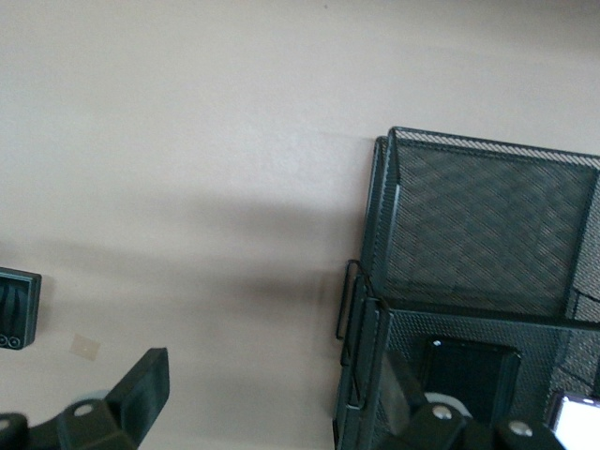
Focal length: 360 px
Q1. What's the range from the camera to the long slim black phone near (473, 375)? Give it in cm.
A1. 27.0 cm

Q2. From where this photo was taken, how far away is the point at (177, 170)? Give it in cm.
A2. 38.4 cm

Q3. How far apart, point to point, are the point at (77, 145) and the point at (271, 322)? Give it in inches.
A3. 11.0 in

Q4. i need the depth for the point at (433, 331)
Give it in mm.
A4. 275 mm

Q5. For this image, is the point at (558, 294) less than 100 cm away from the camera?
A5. yes

